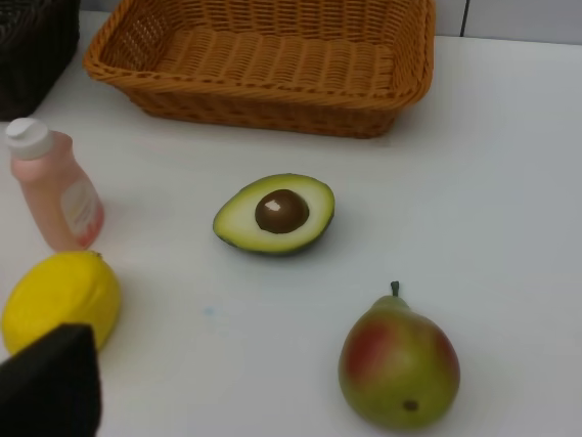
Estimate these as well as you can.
Left or right: where is the halved avocado @ x=274, y=214 relative to the jaws? Answer: Left, as far as I can tell.
Along the tool's pointing axis, how far past the tip is the pear @ x=398, y=365? Answer: 18.5 centimetres more.
would 10 centimetres of forward travel leave the gripper short of the halved avocado @ x=274, y=214
Answer yes or no. Answer: Yes.
which direction should the robot hand go, and how much, to face the pear @ x=398, y=365 straight on Answer: Correction is 3.6 centimetres to the right and 14.7 centimetres down.
